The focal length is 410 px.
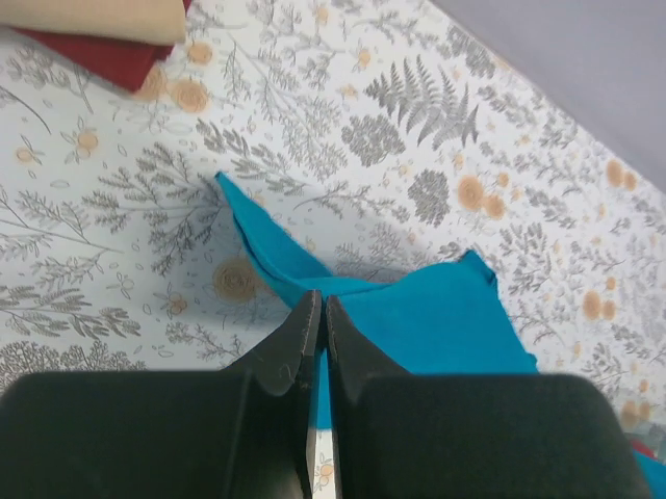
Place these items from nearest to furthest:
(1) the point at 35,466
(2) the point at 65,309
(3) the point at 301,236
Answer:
(1) the point at 35,466
(2) the point at 65,309
(3) the point at 301,236

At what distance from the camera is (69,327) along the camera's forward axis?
297 millimetres

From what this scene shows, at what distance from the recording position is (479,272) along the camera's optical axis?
18.34 inches

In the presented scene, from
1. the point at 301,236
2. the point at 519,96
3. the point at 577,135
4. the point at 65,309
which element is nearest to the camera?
the point at 65,309

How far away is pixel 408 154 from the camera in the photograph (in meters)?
0.435

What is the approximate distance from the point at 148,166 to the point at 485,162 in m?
0.370

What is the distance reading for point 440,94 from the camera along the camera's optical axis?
45.8cm

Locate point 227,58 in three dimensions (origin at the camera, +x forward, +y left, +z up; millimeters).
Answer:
(355, 85, 170)

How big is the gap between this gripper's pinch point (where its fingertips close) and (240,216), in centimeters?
20.6

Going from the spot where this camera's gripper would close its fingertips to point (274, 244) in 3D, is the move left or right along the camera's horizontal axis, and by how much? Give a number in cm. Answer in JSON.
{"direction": "left", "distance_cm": 4.2}

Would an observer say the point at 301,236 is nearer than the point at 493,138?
Yes

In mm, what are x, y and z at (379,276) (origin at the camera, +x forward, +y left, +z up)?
(414, -55, -23)

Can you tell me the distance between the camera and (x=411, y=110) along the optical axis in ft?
1.442

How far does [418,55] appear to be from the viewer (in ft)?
1.466

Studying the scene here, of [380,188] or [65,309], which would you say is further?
[380,188]

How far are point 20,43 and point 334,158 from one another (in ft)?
0.850

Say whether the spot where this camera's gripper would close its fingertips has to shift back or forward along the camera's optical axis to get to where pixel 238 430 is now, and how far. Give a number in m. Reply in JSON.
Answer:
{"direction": "back", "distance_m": 0.117}

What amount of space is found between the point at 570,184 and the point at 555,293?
0.153 m

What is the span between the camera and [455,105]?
0.467 meters

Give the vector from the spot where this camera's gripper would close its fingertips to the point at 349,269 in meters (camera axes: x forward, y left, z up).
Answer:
(0.249, -0.025, 0.002)

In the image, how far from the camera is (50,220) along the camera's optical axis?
294mm

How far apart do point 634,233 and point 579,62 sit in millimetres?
284

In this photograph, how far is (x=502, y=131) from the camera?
0.498 meters

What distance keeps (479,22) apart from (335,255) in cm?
34.0

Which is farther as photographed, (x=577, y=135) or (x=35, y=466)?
(x=577, y=135)

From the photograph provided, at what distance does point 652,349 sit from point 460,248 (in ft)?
1.370

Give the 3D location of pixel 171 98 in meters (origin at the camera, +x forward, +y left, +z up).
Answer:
(0.334, 0.127, 0.128)
